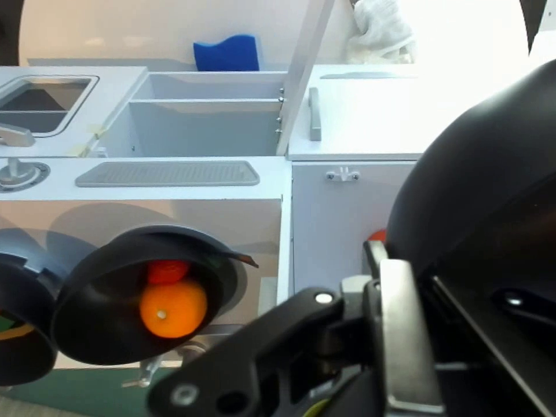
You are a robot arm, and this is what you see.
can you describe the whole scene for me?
a dark gripper reaches in from the bottom over a white unit with compartments and panels. on the left there are rounded black containers, one of them holding an orange fruit and something red. a blue object and some crumpled whitish plastic sit near the top.

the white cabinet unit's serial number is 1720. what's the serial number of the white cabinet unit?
its serial number is 1720.

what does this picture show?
it shows a gripper's view of a white cabinet-like setup with black bowl-shaped containers and some colorful items.

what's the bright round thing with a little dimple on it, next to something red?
it looks like an orange.

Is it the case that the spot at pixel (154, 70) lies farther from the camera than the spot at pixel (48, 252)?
Yes

